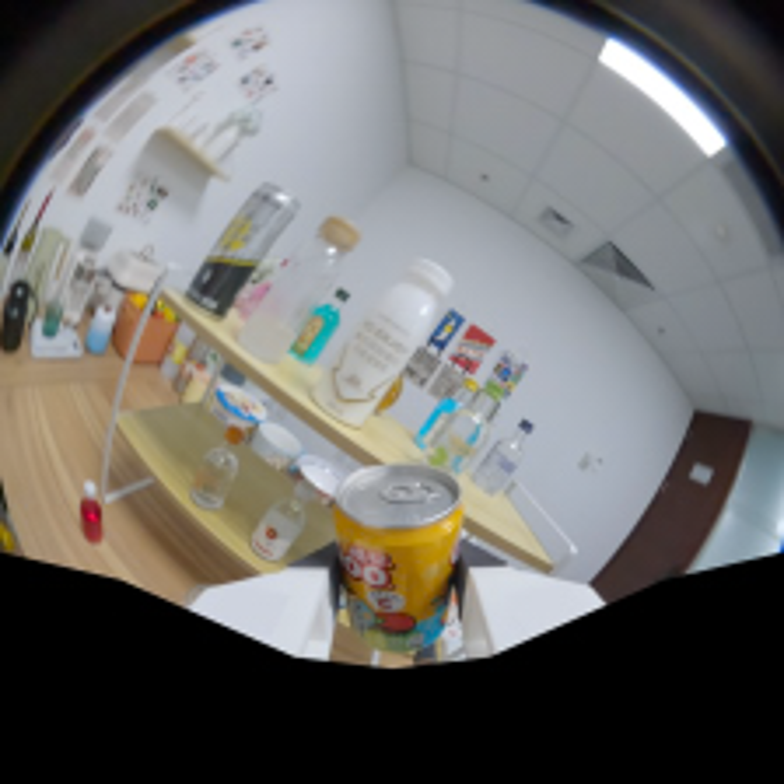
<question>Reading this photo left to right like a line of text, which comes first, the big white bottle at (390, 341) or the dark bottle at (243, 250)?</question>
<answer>The dark bottle.</answer>
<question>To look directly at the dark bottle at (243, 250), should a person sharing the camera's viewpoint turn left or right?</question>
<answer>Left.</answer>
